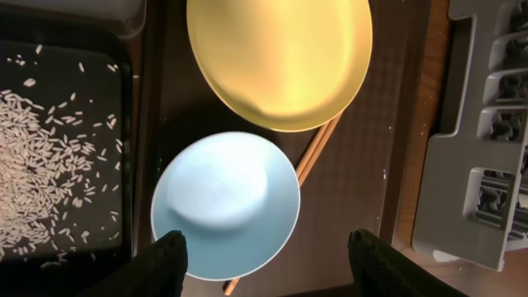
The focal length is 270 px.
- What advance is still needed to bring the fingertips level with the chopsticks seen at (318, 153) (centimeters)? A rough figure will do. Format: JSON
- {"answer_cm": 19}
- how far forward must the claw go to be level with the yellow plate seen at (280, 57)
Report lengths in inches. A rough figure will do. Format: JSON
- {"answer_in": 8}
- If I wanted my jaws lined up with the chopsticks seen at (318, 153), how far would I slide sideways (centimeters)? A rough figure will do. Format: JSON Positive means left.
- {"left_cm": -6}
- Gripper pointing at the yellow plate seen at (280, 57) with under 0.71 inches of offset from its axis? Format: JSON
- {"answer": false}
